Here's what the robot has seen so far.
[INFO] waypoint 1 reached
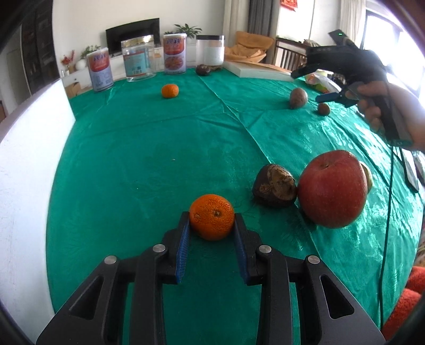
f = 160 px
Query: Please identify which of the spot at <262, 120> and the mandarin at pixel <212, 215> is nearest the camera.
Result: the mandarin at pixel <212, 215>
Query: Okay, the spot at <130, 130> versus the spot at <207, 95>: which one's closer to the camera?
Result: the spot at <130, 130>
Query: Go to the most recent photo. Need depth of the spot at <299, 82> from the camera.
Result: 43.9 centimetres
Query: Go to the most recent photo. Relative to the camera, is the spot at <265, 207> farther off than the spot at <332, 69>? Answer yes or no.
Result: no
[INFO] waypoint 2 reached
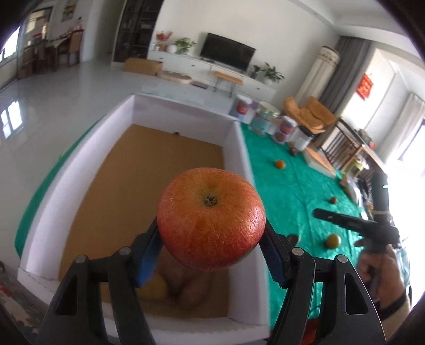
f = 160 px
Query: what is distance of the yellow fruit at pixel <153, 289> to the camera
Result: 16.8 centimetres
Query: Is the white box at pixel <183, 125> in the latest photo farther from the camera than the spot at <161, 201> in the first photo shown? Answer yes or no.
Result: yes
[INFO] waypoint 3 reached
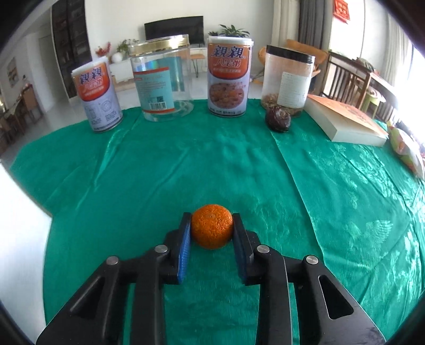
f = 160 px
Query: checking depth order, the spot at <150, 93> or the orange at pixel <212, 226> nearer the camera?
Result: the orange at pixel <212, 226>
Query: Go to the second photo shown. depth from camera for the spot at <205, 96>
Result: 215.0 centimetres
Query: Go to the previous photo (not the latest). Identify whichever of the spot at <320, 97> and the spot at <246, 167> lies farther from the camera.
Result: the spot at <320, 97>
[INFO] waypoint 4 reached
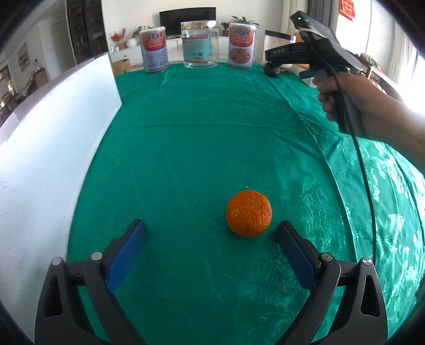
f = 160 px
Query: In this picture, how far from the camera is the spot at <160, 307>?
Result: 7.8 centimetres
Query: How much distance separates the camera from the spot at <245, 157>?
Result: 15.5 centimetres
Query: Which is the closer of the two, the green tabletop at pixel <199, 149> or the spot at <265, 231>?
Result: the spot at <265, 231>
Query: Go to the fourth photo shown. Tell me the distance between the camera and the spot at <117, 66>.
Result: 175.7 centimetres
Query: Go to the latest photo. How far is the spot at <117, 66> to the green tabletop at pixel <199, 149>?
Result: 267.3 centimetres
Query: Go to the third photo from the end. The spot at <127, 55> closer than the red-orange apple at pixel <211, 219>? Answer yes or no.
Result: no
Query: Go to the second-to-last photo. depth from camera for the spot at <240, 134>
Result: 20.3 centimetres
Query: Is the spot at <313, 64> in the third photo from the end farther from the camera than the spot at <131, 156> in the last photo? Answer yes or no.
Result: yes
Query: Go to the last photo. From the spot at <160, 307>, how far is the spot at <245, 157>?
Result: 14.7 centimetres
